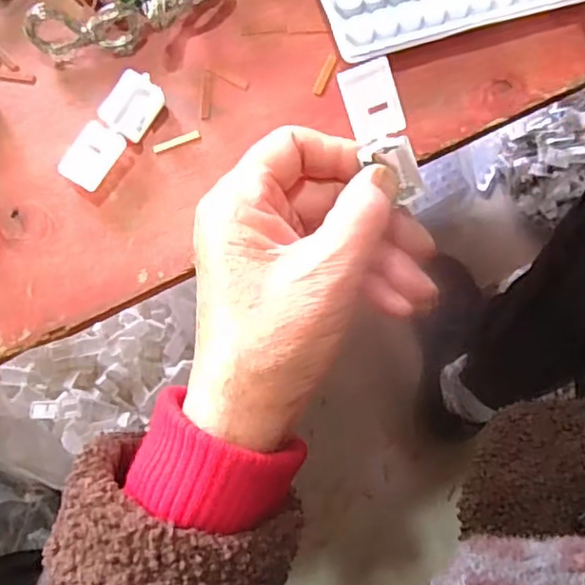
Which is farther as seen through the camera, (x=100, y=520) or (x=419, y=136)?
(x=419, y=136)

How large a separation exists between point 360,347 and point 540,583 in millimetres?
609

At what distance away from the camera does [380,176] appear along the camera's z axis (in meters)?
0.230

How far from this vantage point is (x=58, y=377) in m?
0.728

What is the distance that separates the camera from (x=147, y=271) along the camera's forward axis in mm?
270

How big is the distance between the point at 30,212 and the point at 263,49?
13.0cm

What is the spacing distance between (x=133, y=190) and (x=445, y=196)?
52.8cm

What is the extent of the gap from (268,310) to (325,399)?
606 mm

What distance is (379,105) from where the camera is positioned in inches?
9.30

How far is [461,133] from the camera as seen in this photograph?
11.32 inches

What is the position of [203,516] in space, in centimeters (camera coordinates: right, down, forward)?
(-3.0, 7.5, 20.8)

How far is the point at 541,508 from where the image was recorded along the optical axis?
1.160 ft

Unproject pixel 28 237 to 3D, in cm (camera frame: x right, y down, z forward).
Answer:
(-11.6, -2.4, 27.4)

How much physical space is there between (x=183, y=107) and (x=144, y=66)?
0.029 metres

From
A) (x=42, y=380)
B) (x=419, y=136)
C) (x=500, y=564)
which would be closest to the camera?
(x=500, y=564)

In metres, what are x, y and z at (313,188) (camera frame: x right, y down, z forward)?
(0.008, -0.041, 0.251)

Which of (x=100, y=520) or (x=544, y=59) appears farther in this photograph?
(x=544, y=59)

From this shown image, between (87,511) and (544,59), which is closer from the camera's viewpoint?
(87,511)

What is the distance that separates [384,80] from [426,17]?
7.9 centimetres

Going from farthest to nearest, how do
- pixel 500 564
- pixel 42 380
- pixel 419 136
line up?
pixel 42 380 → pixel 419 136 → pixel 500 564

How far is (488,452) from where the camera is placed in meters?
0.375

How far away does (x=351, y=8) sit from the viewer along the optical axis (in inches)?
11.43

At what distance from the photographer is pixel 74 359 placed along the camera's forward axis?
725 millimetres
